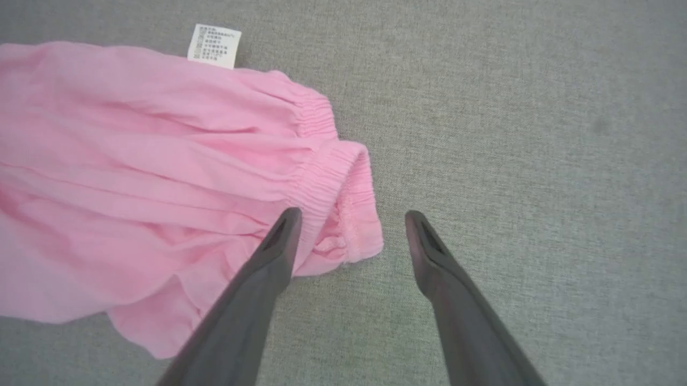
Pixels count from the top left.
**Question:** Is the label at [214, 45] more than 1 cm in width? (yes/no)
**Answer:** yes

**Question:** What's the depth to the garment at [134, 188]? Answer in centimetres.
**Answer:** 13 cm

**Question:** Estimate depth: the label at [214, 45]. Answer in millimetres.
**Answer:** 142 mm

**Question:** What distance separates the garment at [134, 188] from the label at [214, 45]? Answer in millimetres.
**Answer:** 86 mm

